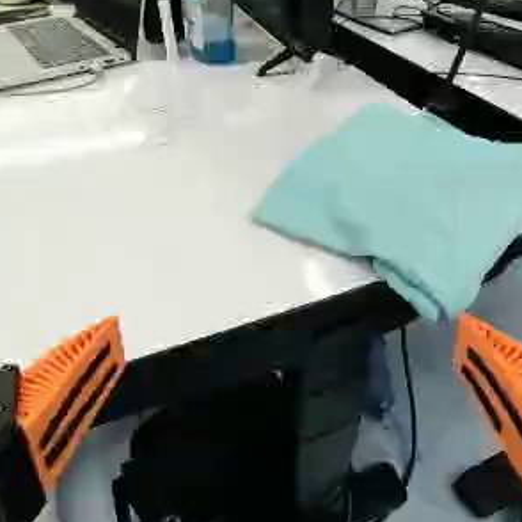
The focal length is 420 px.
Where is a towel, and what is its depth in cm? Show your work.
Location: (409, 199)
Opposite edges: (320, 138), (507, 245)
Size in pixels = √((507 - 320)² + (245 - 138)²) = 215 px
Real size ≈ 21.2 cm
Distance = focal length · real size / size in pixels = 420 · 21.2 / 215 = 41.4 cm
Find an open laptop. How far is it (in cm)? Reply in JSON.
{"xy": [64, 38], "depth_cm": 73.0}
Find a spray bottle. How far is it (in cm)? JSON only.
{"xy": [210, 13], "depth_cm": 63.1}
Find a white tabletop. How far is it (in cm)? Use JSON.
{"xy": [54, 233], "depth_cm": 36.0}
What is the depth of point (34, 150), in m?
0.467
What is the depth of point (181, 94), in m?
0.584
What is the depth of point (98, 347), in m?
0.162
